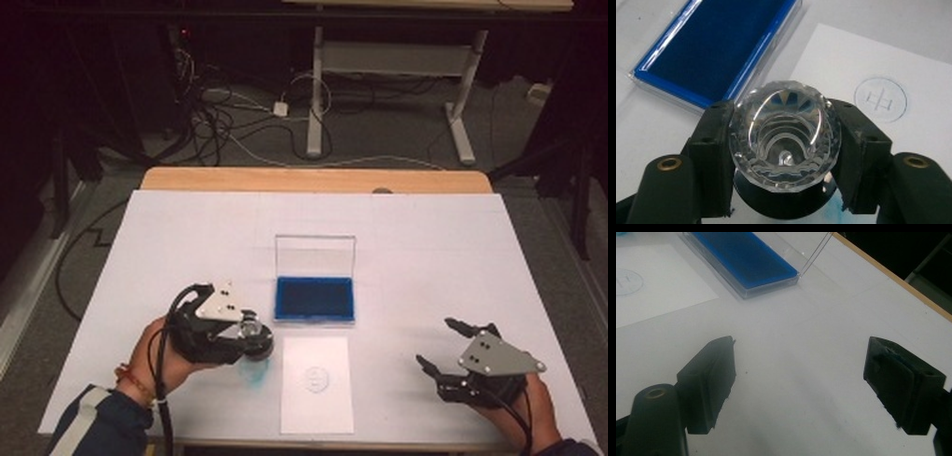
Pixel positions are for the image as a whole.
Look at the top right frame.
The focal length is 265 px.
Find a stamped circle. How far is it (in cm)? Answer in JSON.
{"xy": [879, 99], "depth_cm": 20.2}
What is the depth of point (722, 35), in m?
0.213
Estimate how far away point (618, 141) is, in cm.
20.1
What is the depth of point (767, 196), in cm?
11.8
